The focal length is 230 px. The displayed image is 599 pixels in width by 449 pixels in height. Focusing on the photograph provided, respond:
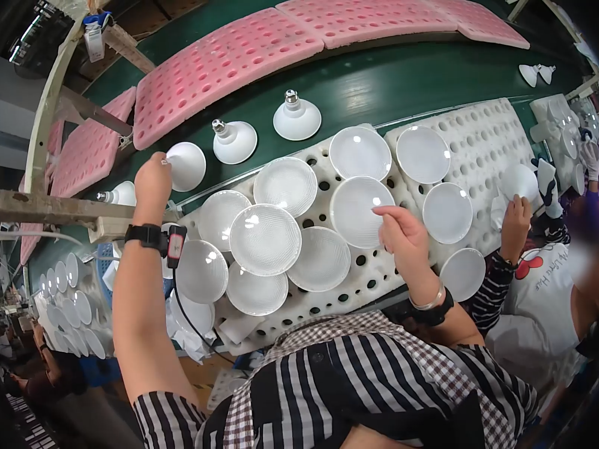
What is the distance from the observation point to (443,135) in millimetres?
460

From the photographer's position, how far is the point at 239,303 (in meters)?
0.41

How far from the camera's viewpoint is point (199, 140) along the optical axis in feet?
1.75

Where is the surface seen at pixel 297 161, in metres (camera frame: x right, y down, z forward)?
(-0.003, -0.117, 0.415)

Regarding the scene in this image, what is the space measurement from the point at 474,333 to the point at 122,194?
89.7 cm

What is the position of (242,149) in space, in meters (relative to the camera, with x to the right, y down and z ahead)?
(-0.132, -0.175, 0.505)

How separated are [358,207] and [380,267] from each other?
0.18m

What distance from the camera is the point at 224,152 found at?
499 millimetres

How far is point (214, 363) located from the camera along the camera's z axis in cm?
132.8

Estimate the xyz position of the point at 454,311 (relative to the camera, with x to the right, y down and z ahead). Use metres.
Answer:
(0.255, 0.140, 0.291)

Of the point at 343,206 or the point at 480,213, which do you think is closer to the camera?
the point at 343,206

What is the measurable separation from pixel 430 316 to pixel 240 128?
0.55 meters

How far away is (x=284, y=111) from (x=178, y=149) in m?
0.25

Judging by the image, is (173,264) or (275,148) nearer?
(173,264)

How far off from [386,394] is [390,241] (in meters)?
0.21

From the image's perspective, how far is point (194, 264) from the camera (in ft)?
1.30

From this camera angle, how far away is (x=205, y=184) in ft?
1.79

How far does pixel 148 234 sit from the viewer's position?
275 millimetres

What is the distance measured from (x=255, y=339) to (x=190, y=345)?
19.3 centimetres

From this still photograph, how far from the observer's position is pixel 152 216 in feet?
0.94
